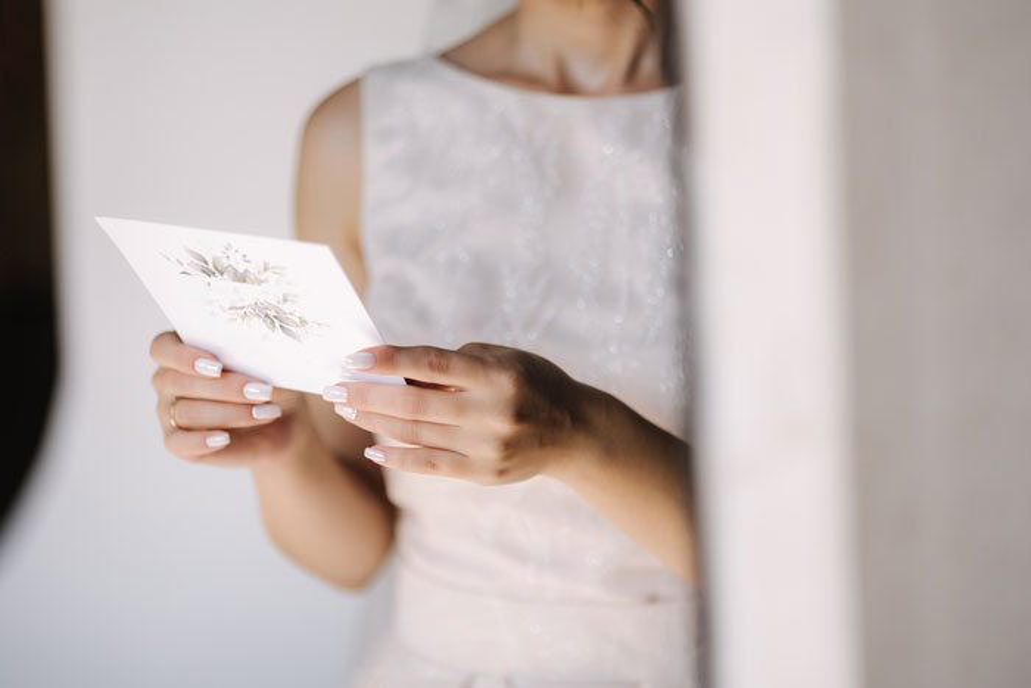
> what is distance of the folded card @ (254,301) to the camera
about 0.504 m
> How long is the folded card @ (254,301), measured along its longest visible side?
about 0.190 m
